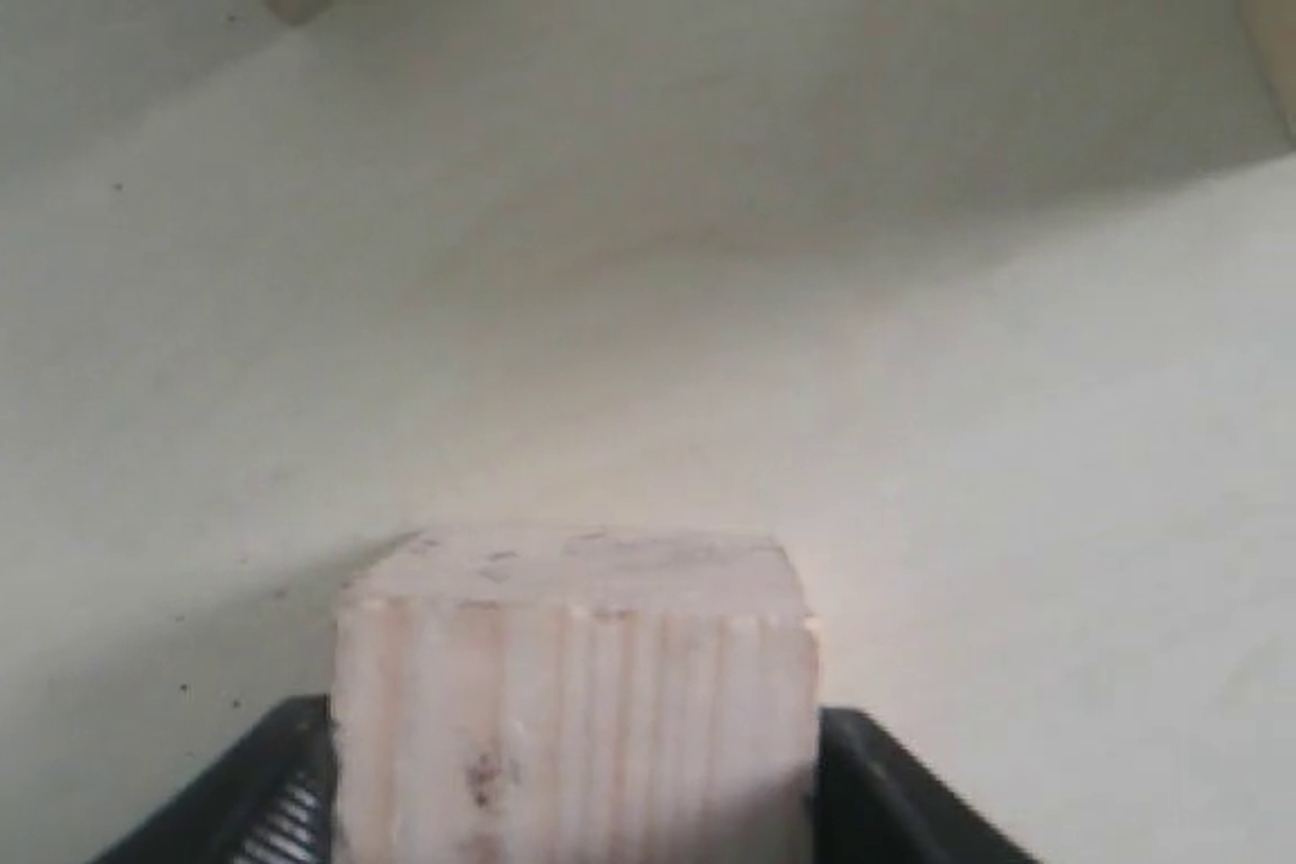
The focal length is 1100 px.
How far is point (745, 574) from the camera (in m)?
0.122
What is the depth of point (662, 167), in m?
0.149
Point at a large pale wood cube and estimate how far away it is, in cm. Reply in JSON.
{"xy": [572, 709], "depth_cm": 10.0}
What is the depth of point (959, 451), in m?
0.149
